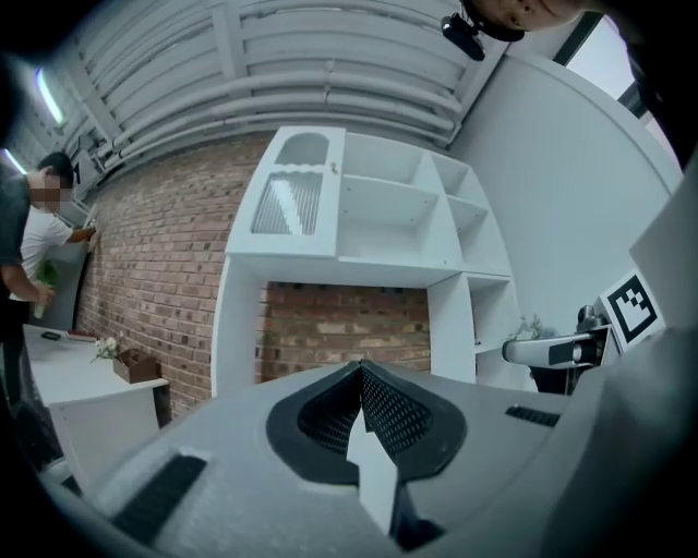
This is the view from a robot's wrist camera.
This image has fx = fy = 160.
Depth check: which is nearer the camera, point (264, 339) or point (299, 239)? Point (299, 239)
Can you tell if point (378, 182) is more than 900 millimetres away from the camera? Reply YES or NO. NO
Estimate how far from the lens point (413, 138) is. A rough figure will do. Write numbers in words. One thousand ninety-seven millimetres
